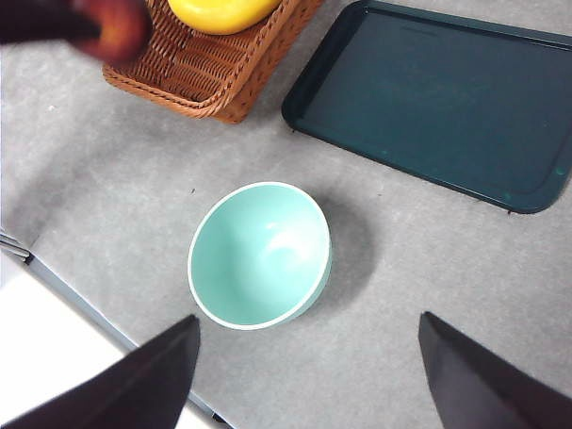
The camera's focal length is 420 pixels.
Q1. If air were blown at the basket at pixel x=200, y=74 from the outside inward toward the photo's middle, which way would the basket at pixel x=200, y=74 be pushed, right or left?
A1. right

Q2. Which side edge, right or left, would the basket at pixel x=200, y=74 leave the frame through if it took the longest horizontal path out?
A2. right

